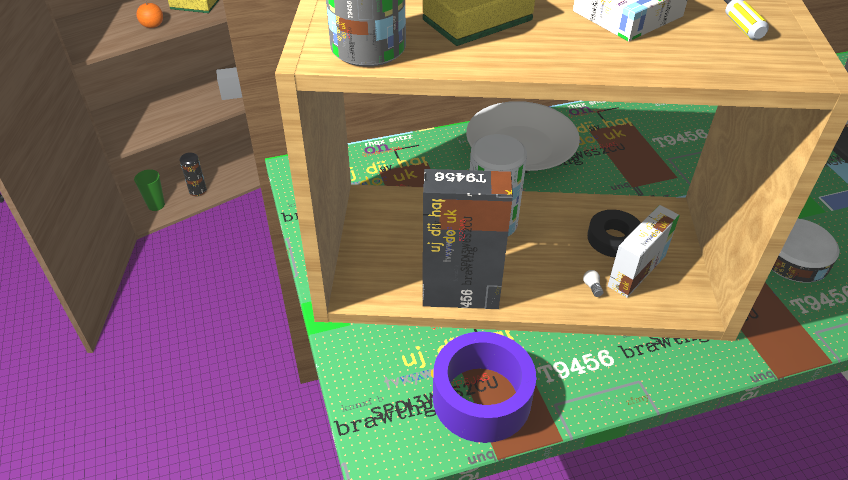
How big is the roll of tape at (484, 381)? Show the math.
True size ≈ 11.3 cm
Opposite edges: (484, 332), (484, 442)
Size in the image = 442 - 332 = 110 px
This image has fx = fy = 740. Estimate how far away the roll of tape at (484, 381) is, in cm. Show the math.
Distance = focal length × true size / size in the image = 740 × 11.3 / 110 = 76.0 cm
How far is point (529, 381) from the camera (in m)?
0.745
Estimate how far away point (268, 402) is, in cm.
174.7
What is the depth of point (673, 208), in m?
0.972
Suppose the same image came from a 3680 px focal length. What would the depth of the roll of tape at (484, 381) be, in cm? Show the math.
Distance = focal length × true size / size in the image = 3680 × 11.3 / 110 = 378.0 cm
